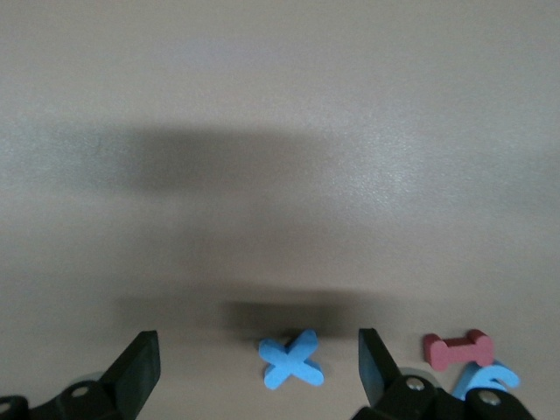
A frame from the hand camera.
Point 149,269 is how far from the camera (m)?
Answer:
Maybe 0.174 m.
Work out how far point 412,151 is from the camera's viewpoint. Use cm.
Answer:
I'd estimate 16.4 cm.
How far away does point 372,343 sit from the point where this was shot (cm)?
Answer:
The depth is 13.2 cm.
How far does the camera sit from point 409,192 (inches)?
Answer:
Approximately 6.6 in.
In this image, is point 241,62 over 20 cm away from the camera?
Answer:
no
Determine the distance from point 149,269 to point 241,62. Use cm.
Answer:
It comes to 11.3 cm.
